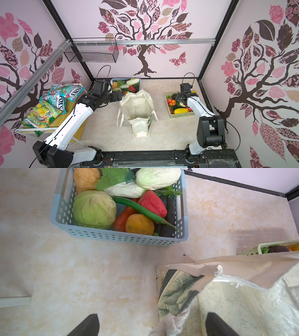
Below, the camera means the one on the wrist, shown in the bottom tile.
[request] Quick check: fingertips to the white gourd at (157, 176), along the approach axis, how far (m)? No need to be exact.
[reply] 0.28 metres
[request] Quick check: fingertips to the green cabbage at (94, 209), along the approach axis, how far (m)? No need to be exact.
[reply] 0.21 metres
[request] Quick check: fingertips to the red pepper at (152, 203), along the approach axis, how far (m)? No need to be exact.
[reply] 0.27 metres
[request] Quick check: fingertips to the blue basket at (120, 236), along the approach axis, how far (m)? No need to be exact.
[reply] 0.22 metres
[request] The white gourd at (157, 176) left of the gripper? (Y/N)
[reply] N
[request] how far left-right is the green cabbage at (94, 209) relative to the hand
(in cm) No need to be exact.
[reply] 12 centimetres to the left
